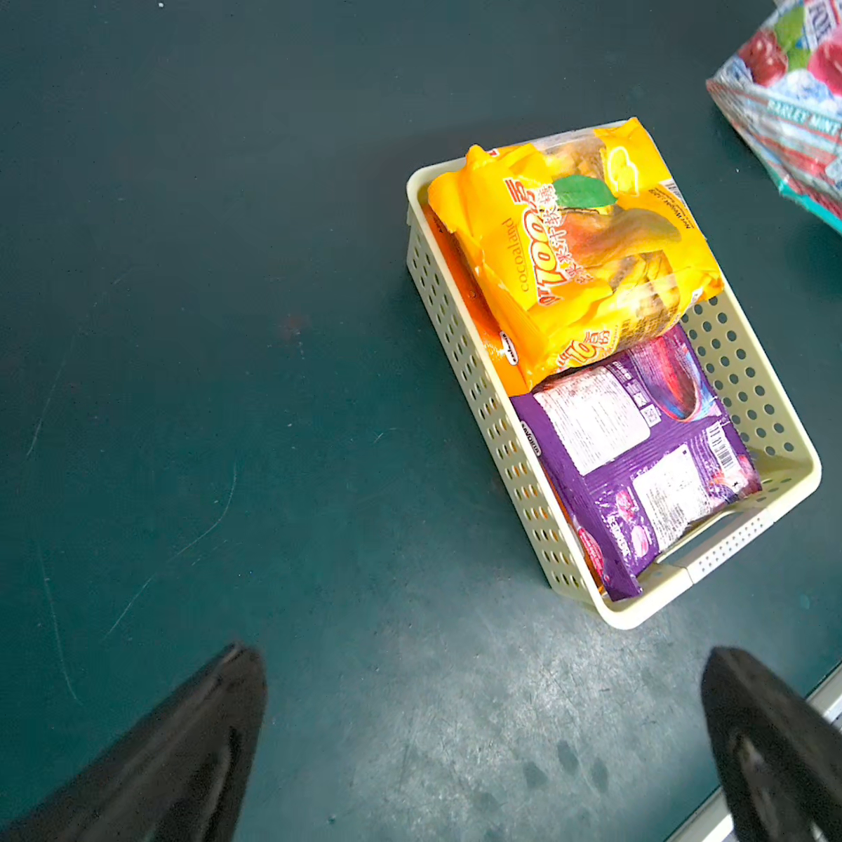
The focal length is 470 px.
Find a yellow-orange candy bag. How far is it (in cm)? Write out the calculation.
Position in the image: (569, 217)
Edges: (526, 145), (633, 345)
Apparent size = sqrt((633 - 526)**2 + (345 - 145)**2) = 227 px
Real size ~ 13.2 cm
Depth = focal length * real size / apparent size = 470 * 13.2 / 227 = 27.3 cm
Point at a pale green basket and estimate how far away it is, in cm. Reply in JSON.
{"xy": [723, 337], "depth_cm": 36.9}
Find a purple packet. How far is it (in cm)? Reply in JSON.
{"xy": [634, 436], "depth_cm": 30.6}
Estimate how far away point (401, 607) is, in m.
0.31
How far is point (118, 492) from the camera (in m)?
0.28
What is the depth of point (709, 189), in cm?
48.5
